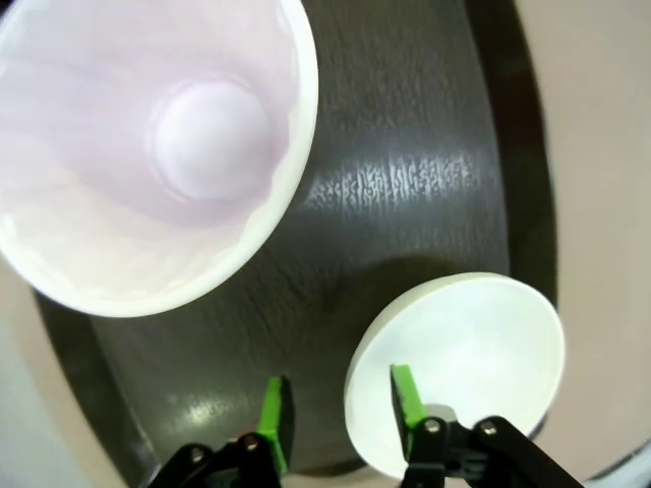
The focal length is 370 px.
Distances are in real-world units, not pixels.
[request] If I drew a straight line from pixel (343, 435) to pixel (385, 253), how long would it be? Tell me briefly.
[reply] It comes to 12.0 centimeters.
[request] Measure how far pixel (465, 75) and pixel (32, 381) are from each other. Tell me briefly.
[reply] approx 33.0 centimeters
[request] distance camera pixel (232, 392)
Tell me briefly.
[reply] Close to 19.9 centimeters.
